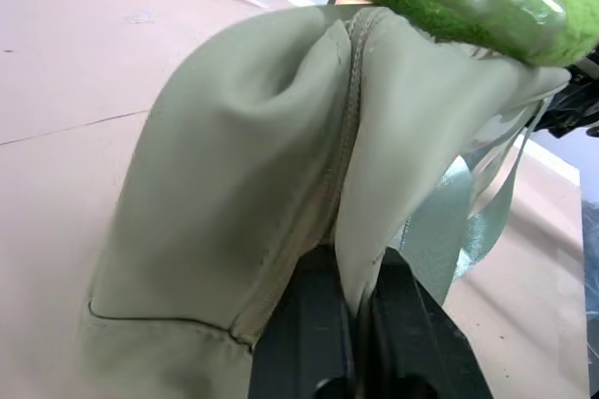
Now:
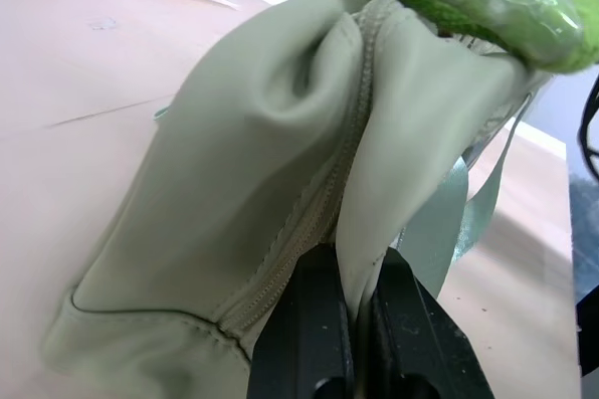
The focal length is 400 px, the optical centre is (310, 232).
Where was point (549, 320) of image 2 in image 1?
[562, 349]
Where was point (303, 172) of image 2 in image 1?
moved
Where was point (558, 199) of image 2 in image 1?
[571, 226]
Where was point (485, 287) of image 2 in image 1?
[503, 313]
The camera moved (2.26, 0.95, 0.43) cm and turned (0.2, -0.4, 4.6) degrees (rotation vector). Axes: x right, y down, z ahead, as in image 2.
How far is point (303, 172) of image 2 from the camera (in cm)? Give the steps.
In image 1: it moved, so can't triangulate
Depth by eye ~ 8.5 cm
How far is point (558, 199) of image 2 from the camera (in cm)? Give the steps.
In image 1: (571, 226)
Lens distortion: small
Corrected for the turn = (571, 226) rotated by (-0.2, 0.4, -4.6) degrees = (574, 206)
Parallax in x = 574 - 558 = 16 px
Pixels from centre = 574 - 310 = 264 px
Depth = (focal length * move right - pixels from centre * move ahead) / parallax = (400 * 2.26 - 264 * 0.43) / 16 = (904 - 113.52) / 16 = 790.48 / 16 = 49.4 cm
